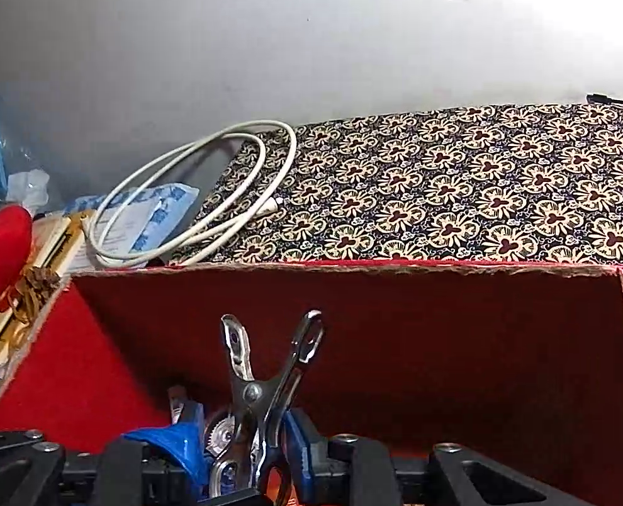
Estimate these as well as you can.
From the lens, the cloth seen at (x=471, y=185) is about 39.8 centimeters away.
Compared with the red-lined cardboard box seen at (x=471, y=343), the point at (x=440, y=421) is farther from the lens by 5.3 centimeters.
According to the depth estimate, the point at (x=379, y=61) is 48.7 centimeters from the camera.
